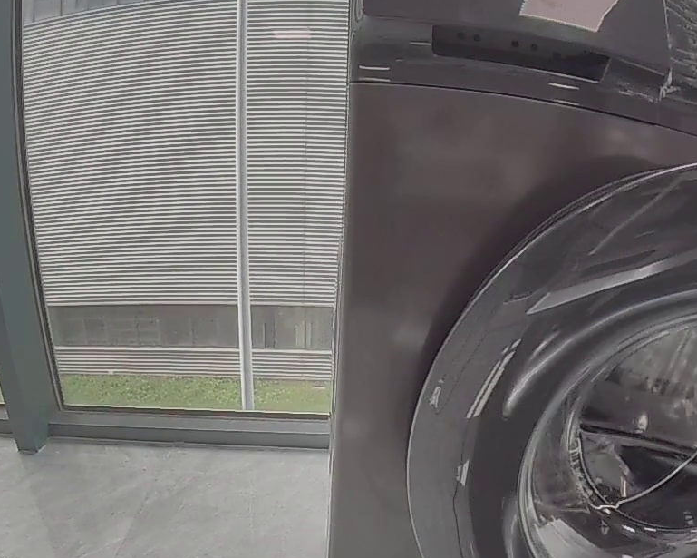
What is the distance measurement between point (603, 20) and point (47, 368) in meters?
1.29

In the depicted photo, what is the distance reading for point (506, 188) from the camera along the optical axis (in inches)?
12.44

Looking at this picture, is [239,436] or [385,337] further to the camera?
[239,436]

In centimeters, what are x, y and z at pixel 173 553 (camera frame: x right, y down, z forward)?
(-31.7, 48.4, 71.6)

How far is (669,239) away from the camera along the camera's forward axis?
0.964ft

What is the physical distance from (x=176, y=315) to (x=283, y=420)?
1.214 feet

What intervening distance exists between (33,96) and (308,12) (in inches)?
25.15

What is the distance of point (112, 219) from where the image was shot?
1.03m

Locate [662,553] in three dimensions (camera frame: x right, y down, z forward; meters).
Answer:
(0.326, 0.255, 0.374)

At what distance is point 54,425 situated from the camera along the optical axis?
3.490 feet

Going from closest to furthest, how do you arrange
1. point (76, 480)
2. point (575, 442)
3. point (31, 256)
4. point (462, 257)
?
point (462, 257) → point (575, 442) → point (76, 480) → point (31, 256)

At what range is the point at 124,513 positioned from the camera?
0.81 metres

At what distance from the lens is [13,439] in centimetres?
104.1

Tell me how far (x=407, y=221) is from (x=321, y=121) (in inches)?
29.41

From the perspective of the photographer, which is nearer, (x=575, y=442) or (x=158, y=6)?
(x=575, y=442)

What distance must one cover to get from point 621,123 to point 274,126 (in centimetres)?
80.5

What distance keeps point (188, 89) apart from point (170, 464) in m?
0.84

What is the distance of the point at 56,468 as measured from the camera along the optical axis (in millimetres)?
933

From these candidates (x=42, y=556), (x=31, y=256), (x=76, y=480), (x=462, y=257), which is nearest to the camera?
(x=462, y=257)

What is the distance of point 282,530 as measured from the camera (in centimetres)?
80.7

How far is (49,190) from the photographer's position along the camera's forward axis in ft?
3.31

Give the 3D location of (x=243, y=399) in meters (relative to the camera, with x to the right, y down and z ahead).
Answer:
(-0.264, 0.297, 1.139)

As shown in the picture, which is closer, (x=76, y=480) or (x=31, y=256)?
(x=76, y=480)
